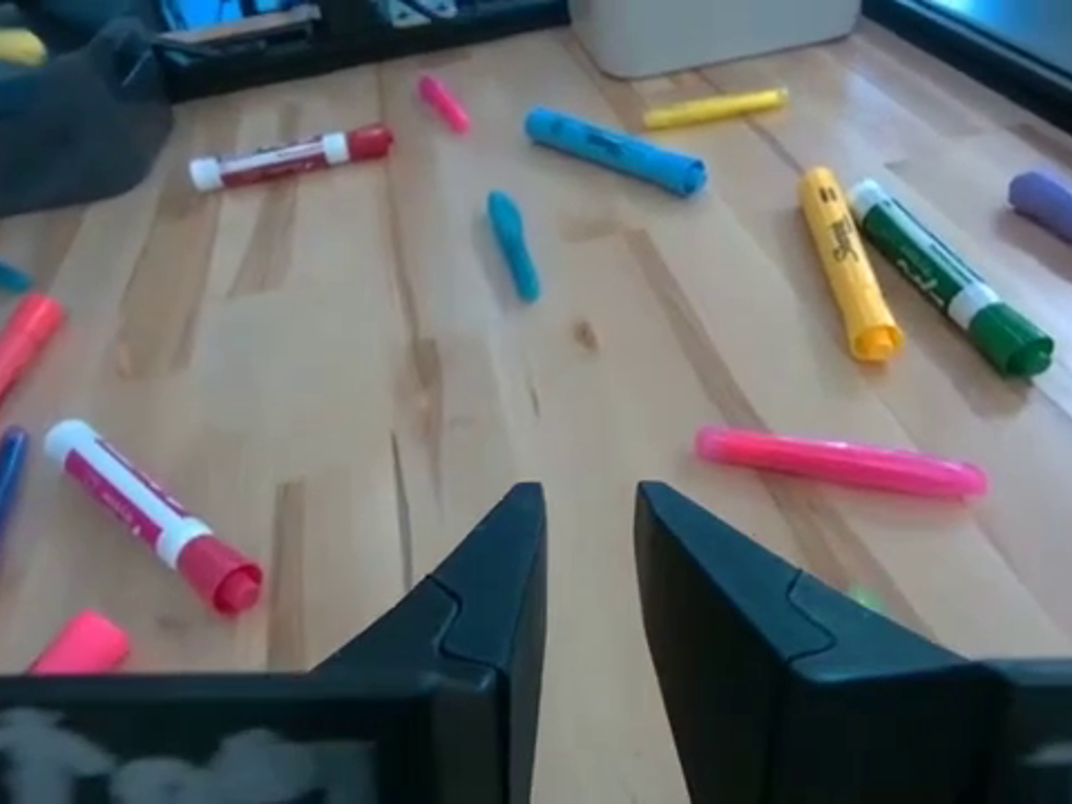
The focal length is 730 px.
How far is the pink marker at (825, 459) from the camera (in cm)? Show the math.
True size ≈ 9.0 cm
Endpoints: (698, 439), (987, 485)
Apparent size = √((987 - 698)² + (485 - 439)²) = 293 px
Distance = focal length · true size / apparent size = 730 · 9.0 / 293 = 22.4 cm
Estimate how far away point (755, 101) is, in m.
0.424
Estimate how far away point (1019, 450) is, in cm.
24.1
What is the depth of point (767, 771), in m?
0.064
